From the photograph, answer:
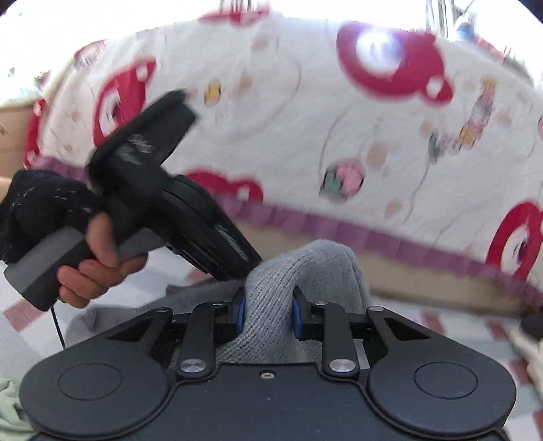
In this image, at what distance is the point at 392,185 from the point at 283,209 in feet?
0.665

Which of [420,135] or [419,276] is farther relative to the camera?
[419,276]

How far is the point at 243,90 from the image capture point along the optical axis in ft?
1.312

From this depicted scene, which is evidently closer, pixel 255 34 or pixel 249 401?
pixel 249 401

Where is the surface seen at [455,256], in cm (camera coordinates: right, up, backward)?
(37.9, -4.2, -40.6)

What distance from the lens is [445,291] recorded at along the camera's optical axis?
1.426 ft

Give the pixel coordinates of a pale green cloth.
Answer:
(10, 400)

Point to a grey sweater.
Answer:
(305,271)

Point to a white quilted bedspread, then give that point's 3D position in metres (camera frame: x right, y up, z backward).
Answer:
(305, 119), at (0.067, 0.199, -0.398)

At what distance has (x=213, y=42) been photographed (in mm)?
386

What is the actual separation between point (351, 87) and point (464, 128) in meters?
0.235

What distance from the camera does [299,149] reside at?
416 mm

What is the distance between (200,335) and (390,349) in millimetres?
57

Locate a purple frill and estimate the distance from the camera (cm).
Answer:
(373, 237), 43.4 cm

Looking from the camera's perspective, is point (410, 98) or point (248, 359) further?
point (410, 98)

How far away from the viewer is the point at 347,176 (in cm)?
41.4

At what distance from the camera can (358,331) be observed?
86 millimetres

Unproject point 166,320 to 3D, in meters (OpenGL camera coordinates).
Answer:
(-0.036, -0.030, -0.083)

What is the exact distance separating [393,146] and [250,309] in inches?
15.91

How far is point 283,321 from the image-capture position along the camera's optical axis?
104 mm

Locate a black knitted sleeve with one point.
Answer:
[34, 210]

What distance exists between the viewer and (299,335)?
92mm
